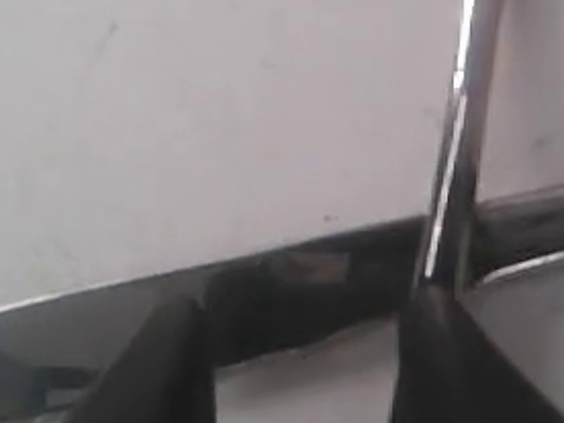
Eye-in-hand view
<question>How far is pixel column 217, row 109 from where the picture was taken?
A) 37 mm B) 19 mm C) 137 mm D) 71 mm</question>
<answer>C)</answer>
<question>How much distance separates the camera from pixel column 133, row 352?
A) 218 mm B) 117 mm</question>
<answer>B)</answer>
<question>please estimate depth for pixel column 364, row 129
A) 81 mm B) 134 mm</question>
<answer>B)</answer>
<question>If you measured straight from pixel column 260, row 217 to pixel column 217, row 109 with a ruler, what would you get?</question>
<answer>16 mm.</answer>
